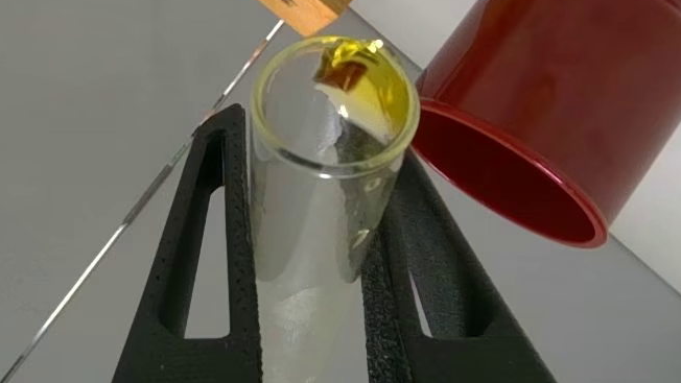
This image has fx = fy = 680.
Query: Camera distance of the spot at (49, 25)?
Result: 15.2 inches or so.
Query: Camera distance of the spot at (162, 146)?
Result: 16.3 inches or so.
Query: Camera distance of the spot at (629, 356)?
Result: 21.4 inches or so.
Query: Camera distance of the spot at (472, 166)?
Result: 11.0 inches or so.
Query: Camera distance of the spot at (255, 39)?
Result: 16.8 inches or so.
